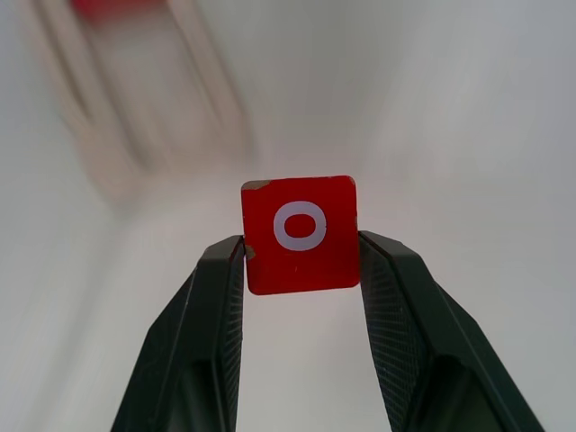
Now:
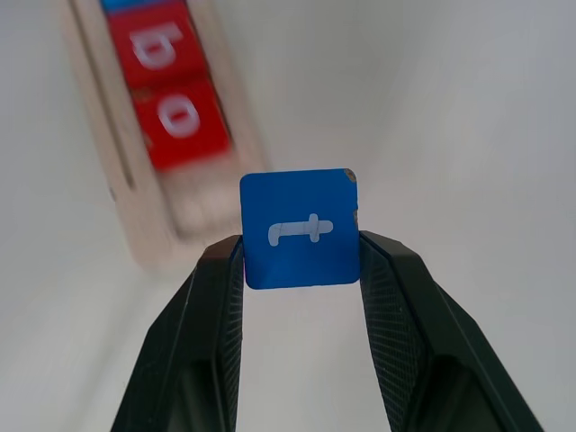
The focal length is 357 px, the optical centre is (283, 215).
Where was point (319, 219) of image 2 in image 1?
moved
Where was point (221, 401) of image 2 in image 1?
on the gripper
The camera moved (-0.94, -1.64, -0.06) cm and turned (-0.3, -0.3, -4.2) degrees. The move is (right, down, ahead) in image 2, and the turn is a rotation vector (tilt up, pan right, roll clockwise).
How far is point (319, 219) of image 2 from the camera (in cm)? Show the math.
Same point in image 1: it moved, so can't triangulate
Estimated depth ≈ 9.6 cm
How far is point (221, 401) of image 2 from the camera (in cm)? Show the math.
Same point in image 1: it moves with the camera, so can't triangulate
Estimated depth ≈ 6.4 cm
